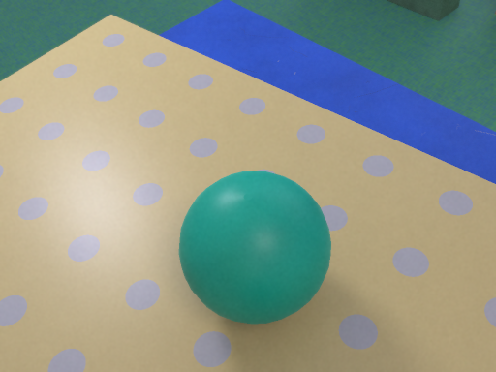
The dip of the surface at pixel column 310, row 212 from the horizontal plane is 49°.
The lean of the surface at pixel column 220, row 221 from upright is 67°.
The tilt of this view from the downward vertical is 42°.
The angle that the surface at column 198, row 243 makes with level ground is 50°.
